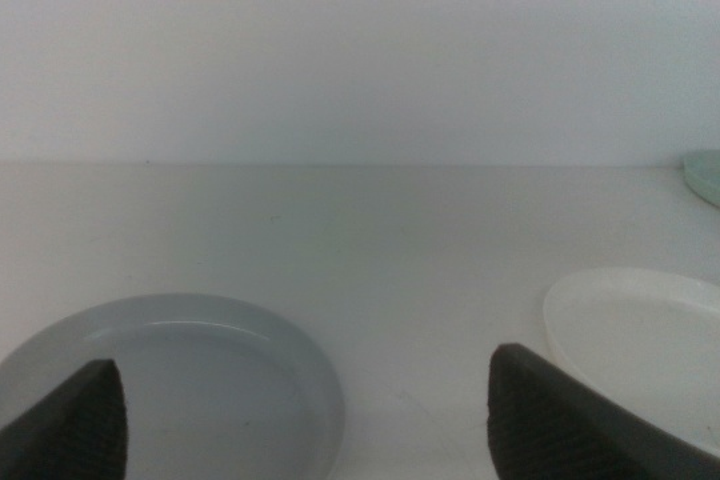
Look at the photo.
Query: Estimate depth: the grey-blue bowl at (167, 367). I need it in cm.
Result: 35.2
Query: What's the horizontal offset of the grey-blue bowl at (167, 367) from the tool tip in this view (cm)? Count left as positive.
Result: 7.8
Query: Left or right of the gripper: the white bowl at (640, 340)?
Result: right
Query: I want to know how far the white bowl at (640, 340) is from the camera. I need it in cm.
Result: 40.3
